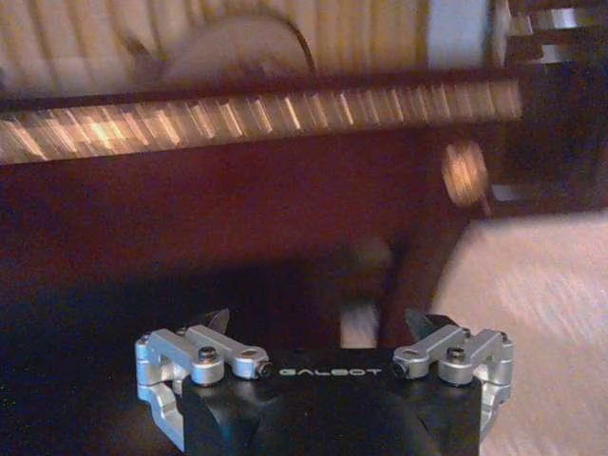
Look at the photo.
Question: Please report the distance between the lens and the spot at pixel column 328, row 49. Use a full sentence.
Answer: In camera coordinates, the spot at pixel column 328, row 49 has a depth of 7 feet.

